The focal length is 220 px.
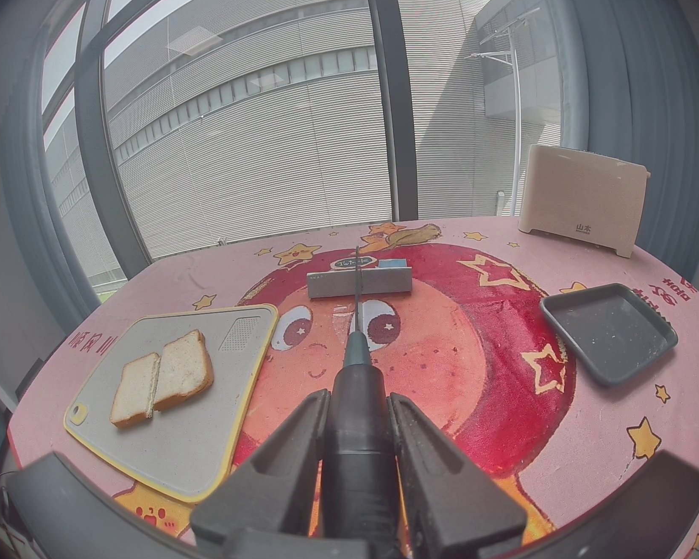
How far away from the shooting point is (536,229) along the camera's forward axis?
31.3 cm

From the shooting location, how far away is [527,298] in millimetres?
192

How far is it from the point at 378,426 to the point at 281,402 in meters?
0.107

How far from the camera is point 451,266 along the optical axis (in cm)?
26.9

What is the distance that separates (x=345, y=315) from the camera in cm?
21.7

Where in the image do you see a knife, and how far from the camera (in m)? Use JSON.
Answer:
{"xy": [359, 415], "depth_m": 0.068}

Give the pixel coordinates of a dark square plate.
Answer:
[608, 332]

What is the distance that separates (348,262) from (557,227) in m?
0.366

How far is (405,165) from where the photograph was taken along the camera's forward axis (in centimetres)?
60.8

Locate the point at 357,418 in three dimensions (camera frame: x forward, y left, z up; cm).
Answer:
(6.7, -0.2, -4.7)

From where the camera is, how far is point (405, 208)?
685 millimetres

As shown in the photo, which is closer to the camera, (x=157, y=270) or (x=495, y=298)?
(x=495, y=298)

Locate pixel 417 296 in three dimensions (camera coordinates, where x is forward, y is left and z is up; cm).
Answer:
(22.6, -7.2, -1.9)

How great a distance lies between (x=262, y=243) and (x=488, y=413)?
0.469 metres

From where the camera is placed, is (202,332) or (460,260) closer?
(202,332)

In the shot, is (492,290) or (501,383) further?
(492,290)

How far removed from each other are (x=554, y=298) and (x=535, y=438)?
0.141 metres

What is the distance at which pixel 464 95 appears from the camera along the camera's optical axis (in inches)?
25.10

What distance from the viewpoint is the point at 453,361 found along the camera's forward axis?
5.95 inches
